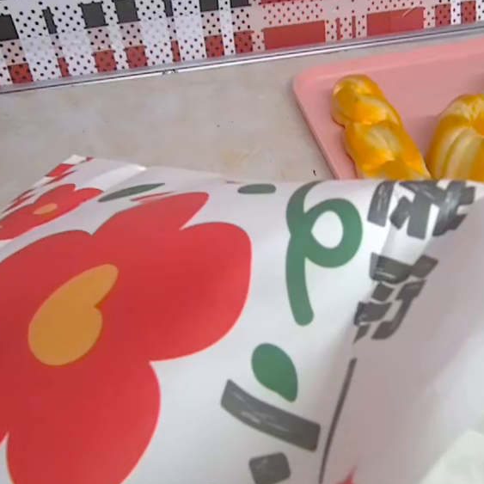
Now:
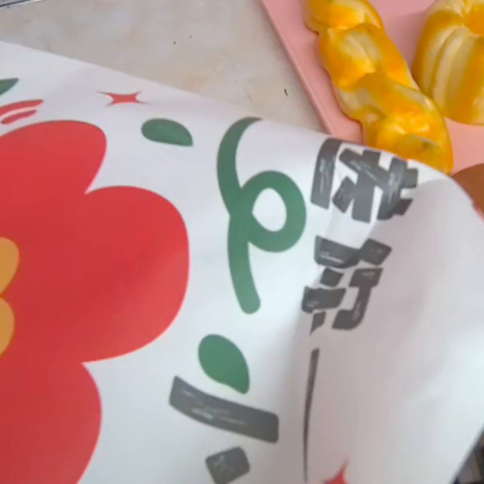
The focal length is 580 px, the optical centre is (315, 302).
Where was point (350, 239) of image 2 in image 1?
[404, 255]
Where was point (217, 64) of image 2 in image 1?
[255, 145]
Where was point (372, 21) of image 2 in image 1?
[393, 119]
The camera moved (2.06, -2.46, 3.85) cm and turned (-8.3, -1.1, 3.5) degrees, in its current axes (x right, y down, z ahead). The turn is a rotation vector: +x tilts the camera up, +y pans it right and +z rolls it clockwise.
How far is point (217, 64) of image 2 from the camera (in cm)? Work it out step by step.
In image 1: (255, 145)
Lens distortion: small, but non-square pixels can throw off triangulation
Depth ≈ 41.6 cm
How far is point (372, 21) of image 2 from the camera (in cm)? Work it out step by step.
In image 1: (393, 119)
Lens distortion: small, but non-square pixels can throw off triangulation
Depth ≈ 38.2 cm
